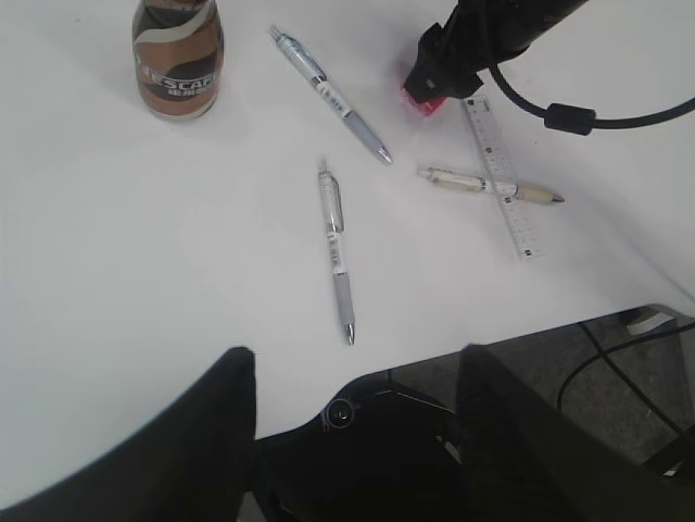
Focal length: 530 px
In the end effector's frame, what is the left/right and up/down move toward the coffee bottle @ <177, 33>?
left by 0.102 m / up by 0.074 m

